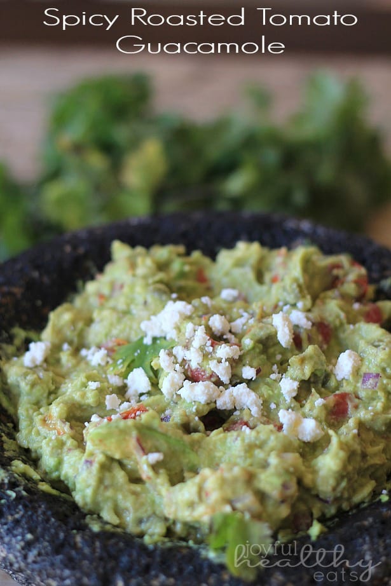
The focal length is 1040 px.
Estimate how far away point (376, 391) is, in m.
0.388
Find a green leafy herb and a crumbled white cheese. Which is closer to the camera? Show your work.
Green leafy herb: pixel (240, 542), depth: about 33.7 cm
Crumbled white cheese: pixel (166, 321), depth: about 41.0 cm
Comparison: 33.7 < 41.0
Closer to the camera: green leafy herb
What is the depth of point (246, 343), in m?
0.397
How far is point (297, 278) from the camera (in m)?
0.432
